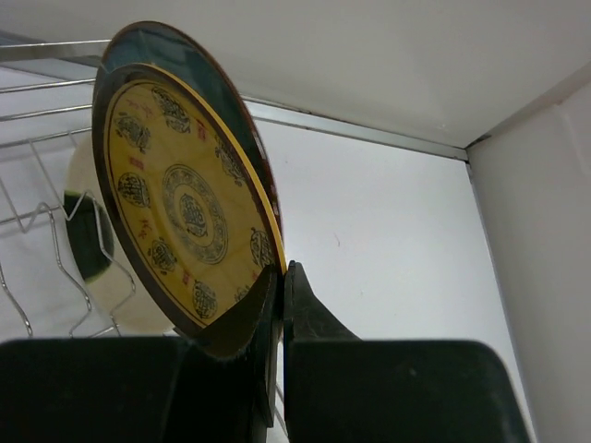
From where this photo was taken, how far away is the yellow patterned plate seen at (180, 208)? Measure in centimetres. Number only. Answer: 18.6
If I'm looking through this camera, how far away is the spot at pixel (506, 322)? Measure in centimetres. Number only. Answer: 56.1
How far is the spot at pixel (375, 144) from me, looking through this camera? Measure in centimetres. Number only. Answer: 54.3
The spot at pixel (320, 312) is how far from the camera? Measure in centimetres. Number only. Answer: 9.2
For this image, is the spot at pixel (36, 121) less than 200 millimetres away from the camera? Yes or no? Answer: No
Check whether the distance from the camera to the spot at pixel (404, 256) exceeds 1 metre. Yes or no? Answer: No
